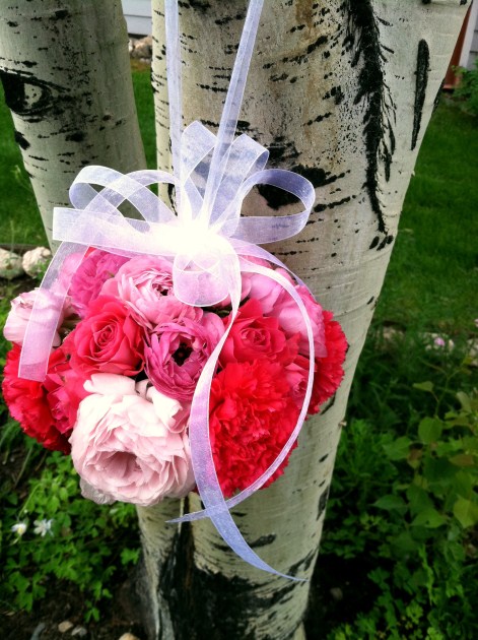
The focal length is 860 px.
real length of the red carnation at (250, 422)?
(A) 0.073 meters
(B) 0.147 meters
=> (A)
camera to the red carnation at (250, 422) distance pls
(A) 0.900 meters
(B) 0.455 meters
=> (B)
